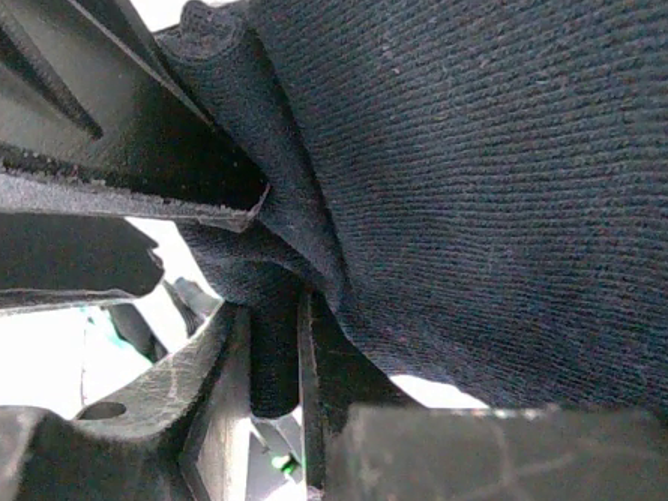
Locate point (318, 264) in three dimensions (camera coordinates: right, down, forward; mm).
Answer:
(-3, 3, 126)

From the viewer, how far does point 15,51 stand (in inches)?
2.85

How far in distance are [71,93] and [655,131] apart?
72mm

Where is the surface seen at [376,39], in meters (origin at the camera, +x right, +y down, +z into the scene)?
(0.006, -0.029, 0.079)

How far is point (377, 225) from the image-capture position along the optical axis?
0.108 m

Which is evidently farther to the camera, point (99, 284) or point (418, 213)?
point (99, 284)

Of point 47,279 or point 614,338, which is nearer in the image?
point 614,338

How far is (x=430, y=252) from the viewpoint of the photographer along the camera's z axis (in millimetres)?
100

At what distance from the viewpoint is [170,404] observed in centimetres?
7.6

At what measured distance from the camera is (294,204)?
0.114m

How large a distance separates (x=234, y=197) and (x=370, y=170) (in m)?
0.025

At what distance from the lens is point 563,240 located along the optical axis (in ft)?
0.247

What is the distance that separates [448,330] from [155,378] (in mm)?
53

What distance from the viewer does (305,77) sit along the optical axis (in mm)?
95

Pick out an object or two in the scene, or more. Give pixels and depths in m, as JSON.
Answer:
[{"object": "black sock", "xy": [527, 93], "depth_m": 0.068}]

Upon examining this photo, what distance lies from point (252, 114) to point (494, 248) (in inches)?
1.83

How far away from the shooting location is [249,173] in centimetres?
10.8

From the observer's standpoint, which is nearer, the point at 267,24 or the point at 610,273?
the point at 610,273
